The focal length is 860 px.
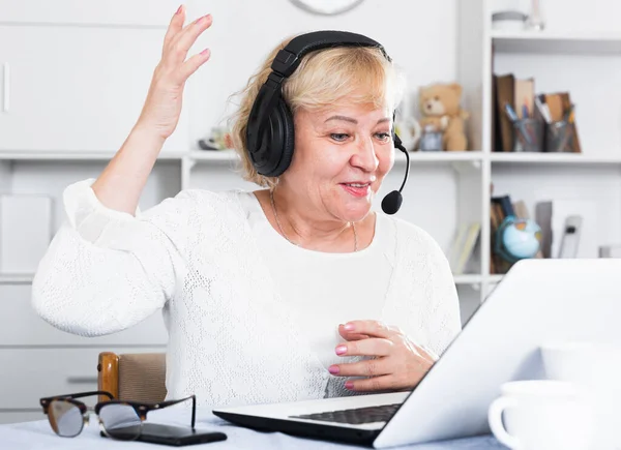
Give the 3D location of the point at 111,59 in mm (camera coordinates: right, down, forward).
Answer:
(-633, -526, 2719)

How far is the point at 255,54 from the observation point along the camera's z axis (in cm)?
299

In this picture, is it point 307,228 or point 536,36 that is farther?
point 536,36

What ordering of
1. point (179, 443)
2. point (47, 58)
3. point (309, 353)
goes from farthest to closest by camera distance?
point (47, 58) > point (309, 353) > point (179, 443)

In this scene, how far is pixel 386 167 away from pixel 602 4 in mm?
2063

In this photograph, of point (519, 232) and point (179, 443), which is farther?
point (519, 232)

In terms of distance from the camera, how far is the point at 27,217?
9.20 ft

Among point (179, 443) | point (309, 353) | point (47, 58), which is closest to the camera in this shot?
point (179, 443)

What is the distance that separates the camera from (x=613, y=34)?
2883 mm

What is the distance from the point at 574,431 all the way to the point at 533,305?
0.11 metres

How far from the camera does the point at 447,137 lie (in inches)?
114

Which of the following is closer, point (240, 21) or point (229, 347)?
point (229, 347)

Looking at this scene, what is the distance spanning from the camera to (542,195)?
3.11 metres

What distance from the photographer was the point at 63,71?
271 centimetres

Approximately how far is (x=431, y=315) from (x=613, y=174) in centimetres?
196

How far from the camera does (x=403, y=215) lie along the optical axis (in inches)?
121

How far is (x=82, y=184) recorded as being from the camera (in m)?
1.13

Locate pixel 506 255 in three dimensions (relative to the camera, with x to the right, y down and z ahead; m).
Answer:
(0.65, 0.10, 2.83)

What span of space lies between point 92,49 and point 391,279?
1653 mm

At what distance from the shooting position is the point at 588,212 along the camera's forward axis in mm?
3047

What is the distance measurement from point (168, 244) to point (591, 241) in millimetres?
2085

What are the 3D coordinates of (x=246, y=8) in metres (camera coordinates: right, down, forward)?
(-0.22, -0.76, 2.99)

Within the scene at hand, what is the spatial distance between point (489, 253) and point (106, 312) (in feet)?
6.00
